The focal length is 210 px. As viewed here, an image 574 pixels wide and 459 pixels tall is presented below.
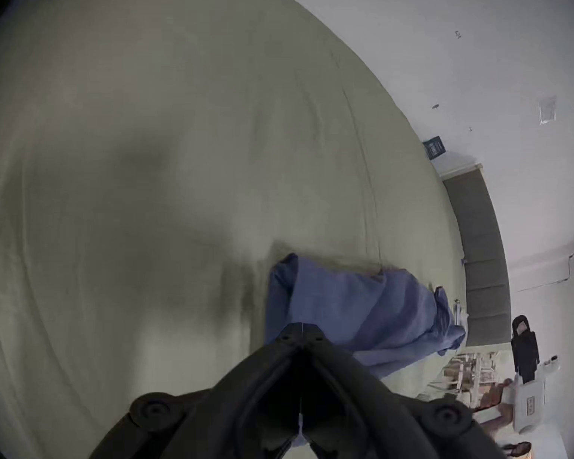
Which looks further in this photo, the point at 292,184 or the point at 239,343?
the point at 292,184

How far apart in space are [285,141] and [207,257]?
0.455 ft

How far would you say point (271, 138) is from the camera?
7.64 inches

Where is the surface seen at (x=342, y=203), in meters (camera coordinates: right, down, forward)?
(0.066, -0.032, 0.245)

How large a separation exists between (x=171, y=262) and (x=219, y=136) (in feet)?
0.344

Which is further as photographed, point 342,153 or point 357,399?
point 342,153

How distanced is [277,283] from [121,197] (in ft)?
0.411

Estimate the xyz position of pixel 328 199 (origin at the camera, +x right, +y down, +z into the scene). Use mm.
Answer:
(46, -33, 229)

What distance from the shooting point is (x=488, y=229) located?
0.870 meters

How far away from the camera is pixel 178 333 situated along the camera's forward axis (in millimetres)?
109

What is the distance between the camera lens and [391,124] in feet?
1.833

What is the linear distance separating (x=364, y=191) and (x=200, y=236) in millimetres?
237

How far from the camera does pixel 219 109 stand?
162 mm

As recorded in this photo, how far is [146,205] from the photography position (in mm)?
114

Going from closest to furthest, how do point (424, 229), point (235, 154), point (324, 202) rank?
point (235, 154) → point (324, 202) → point (424, 229)

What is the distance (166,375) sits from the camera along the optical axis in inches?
3.73

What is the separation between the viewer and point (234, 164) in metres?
0.163

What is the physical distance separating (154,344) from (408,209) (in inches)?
18.88

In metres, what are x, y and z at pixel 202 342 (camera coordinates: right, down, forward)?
(-0.055, 0.071, 0.116)

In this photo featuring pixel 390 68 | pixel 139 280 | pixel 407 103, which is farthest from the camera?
pixel 407 103

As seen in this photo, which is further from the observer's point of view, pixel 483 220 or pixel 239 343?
pixel 483 220

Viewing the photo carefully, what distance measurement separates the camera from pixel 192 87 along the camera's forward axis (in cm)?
14.8

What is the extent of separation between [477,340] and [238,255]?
1.331 metres
